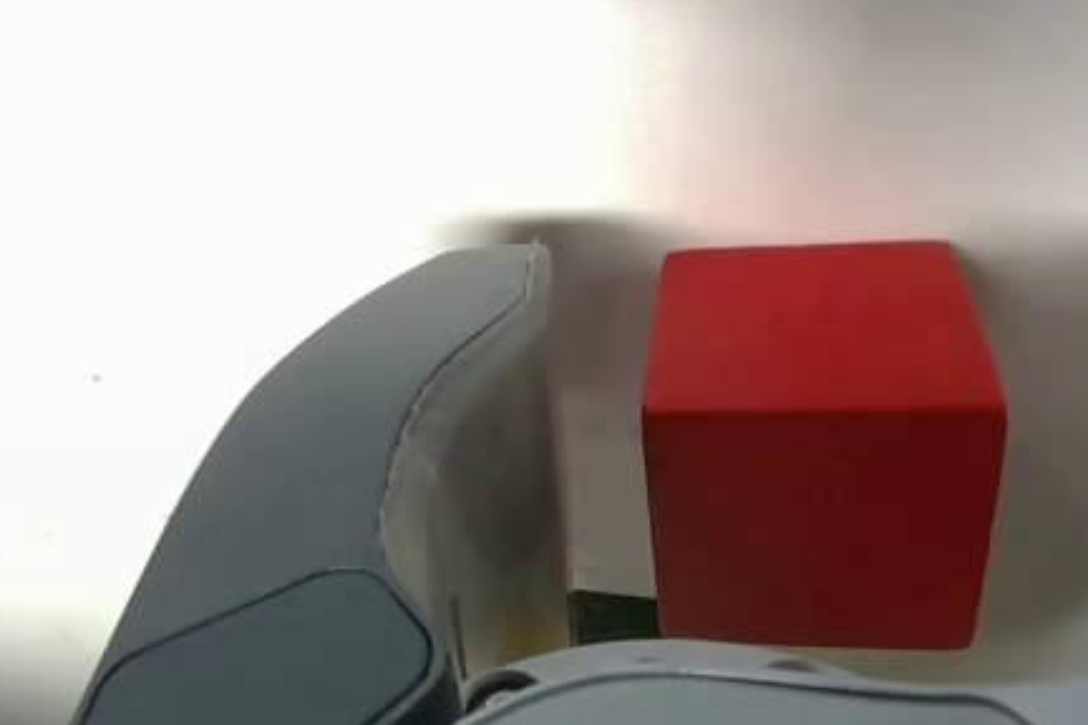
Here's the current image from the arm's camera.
Question: Is the breadth of the red cube smaller than 0.07 m? Return JSON.
Answer: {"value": true}

Question: What depth would a depth sensor at the camera report for the red cube (m)? Return JSON.
Answer: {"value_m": 0.107}

